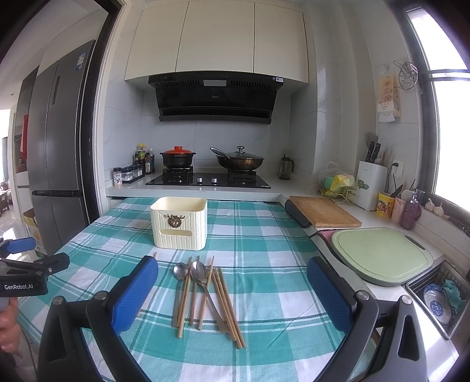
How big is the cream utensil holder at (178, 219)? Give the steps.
True size ≈ 16.3 cm
Edge pixels: (151, 222), (207, 224)
Apparent size = √((207 - 151)² + (224 - 222)²) = 56 px
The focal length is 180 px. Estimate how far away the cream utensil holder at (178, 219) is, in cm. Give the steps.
Distance from the camera = focal length × true size / apparent size = 180 × 16.3 / 56 = 52.4 cm
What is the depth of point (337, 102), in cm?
87.4
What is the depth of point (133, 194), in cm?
91.8
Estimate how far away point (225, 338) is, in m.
0.251
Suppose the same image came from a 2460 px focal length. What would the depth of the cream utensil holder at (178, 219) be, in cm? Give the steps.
Distance from the camera = focal length × true size / apparent size = 2460 × 16.3 / 56 = 716.0 cm
